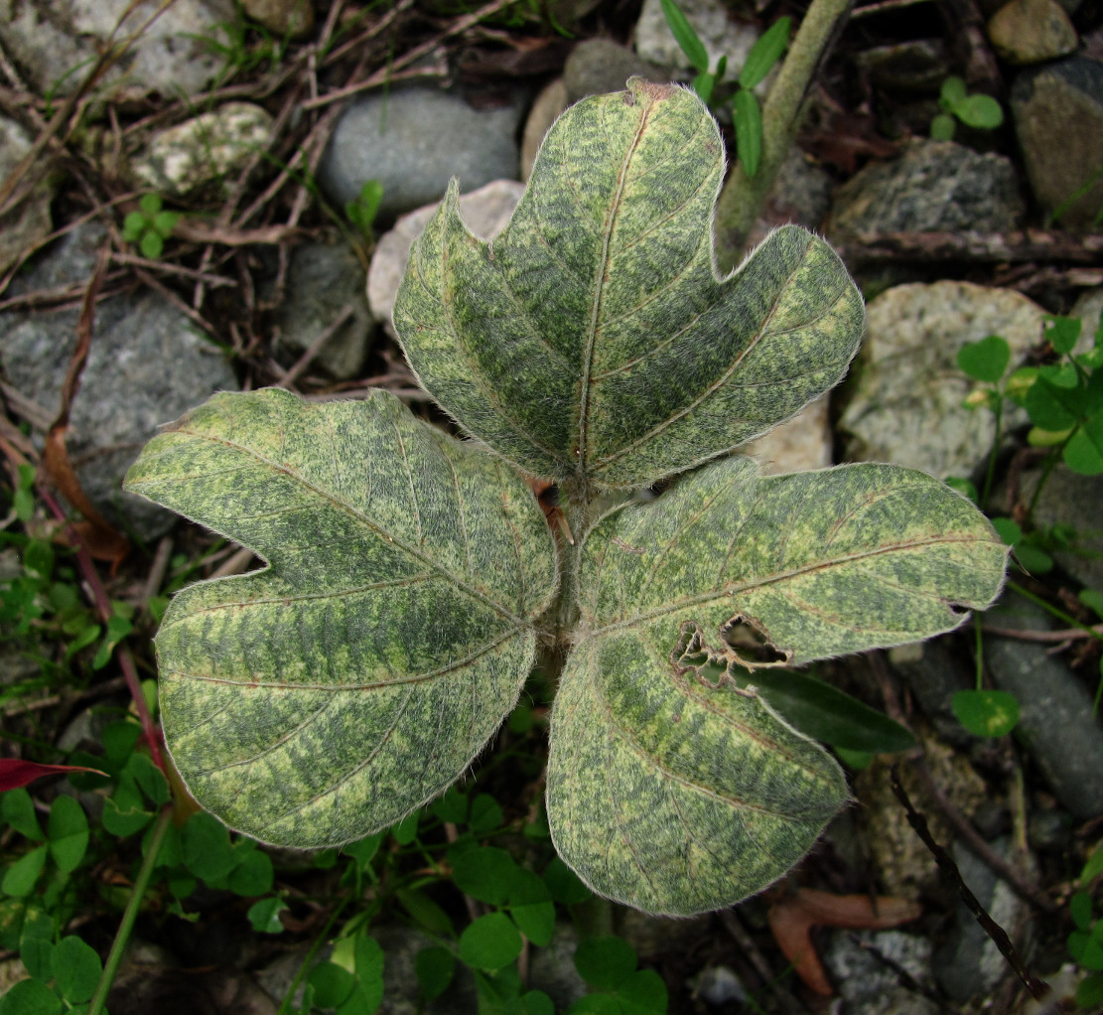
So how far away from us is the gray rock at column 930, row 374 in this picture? 10.0 in.
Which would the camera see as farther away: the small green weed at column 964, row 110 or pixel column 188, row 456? The small green weed at column 964, row 110.
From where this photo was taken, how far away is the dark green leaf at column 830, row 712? 8.0 in.
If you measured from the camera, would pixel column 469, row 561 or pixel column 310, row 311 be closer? Pixel column 469, row 561.
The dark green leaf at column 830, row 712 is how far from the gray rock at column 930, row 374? 3.6 in.
